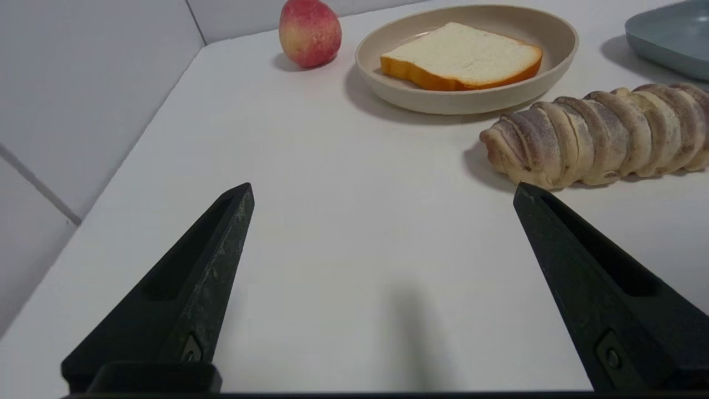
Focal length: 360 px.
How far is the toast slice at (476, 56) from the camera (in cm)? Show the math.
Real span: about 15.3 cm
Opposite edges: (380, 56), (541, 56)
Apparent span = 541 - 380 = 161 px
Distance from the camera = focal length * real span / apparent span = 360 * 15.3 / 161 = 34.2 cm
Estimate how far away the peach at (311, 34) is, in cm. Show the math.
Real span: about 7.3 cm
Opposite edges: (279, 34), (341, 34)
Apparent span = 341 - 279 = 62 px
Distance from the camera = focal length * real span / apparent span = 360 * 7.3 / 62 = 42.4 cm
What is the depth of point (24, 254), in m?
0.259
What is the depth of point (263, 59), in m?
0.495
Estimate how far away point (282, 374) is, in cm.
18.3
